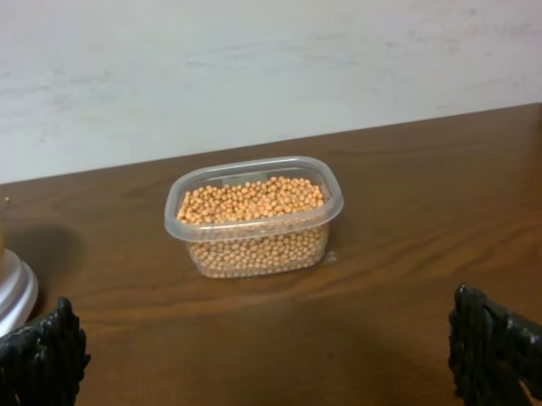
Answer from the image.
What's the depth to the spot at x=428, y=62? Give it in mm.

It's 591 mm away.

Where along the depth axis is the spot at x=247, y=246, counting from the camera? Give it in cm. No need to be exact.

32 cm from the camera.

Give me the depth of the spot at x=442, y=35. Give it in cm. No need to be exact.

It's about 57 cm away.

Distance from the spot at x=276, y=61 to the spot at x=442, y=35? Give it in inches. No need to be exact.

They're about 10 in apart.

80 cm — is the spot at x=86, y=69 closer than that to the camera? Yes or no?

yes

